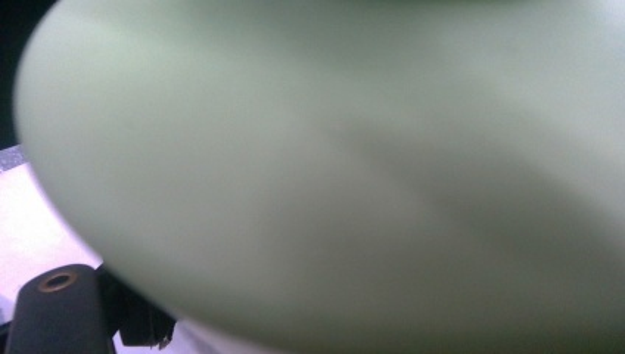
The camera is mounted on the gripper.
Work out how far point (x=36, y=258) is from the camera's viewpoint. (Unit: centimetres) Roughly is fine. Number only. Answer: 29
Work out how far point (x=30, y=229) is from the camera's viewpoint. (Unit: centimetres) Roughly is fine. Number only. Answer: 31
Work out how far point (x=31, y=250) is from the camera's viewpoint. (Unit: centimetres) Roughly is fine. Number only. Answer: 30
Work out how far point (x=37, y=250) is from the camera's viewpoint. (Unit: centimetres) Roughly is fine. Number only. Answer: 30
